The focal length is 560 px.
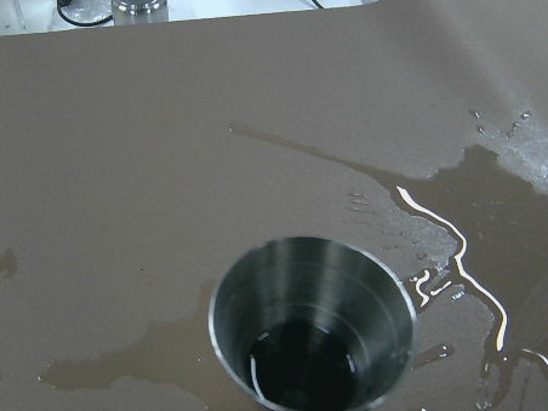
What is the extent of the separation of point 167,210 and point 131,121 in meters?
0.08

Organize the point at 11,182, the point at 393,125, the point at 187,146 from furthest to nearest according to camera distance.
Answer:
the point at 393,125
the point at 187,146
the point at 11,182

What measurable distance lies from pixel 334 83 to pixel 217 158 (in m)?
0.11

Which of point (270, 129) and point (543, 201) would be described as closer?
point (543, 201)

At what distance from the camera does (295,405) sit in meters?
0.15

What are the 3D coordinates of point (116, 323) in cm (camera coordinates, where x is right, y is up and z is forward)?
(-7.2, -5.4, 25.4)

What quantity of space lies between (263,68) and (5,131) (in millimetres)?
177

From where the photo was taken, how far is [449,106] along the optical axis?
1.247ft

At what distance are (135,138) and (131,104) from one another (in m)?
0.04

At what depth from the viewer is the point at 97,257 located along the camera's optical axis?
279 mm

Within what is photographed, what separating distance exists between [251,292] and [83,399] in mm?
125

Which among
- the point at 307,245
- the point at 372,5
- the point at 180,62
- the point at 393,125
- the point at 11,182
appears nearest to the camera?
the point at 307,245

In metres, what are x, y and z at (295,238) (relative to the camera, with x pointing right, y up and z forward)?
(0.005, -0.008, 0.143)

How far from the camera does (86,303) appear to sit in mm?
260

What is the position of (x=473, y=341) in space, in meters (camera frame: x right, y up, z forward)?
(0.090, -0.061, 0.260)

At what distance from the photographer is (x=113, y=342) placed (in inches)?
9.73

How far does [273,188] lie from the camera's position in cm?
31.9

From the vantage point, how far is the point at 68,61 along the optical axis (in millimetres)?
394

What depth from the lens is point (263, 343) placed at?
0.515 ft

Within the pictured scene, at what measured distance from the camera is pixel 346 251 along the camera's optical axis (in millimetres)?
144

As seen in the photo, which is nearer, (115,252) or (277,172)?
(115,252)

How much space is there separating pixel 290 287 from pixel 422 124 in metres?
0.24

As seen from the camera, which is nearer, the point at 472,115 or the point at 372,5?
the point at 472,115
